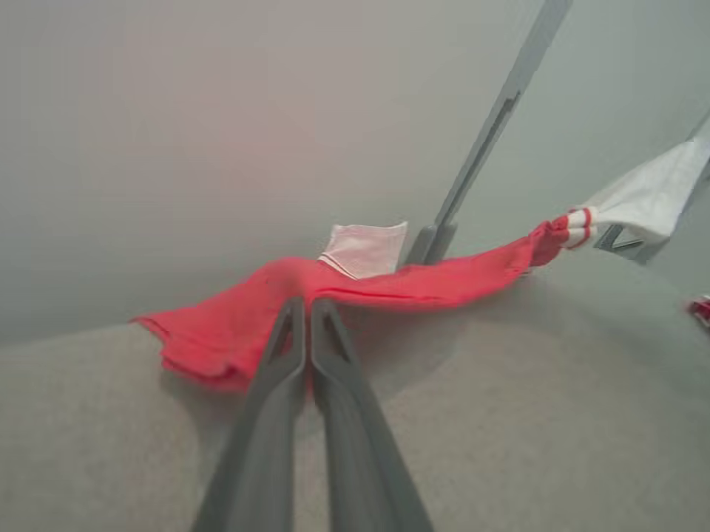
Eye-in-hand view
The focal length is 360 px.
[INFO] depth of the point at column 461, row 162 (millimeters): 642
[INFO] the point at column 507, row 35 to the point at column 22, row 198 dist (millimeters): 627
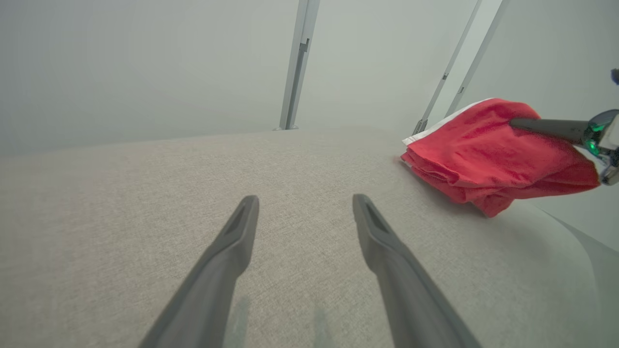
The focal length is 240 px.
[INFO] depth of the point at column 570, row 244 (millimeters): 308
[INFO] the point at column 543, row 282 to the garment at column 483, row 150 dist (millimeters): 152
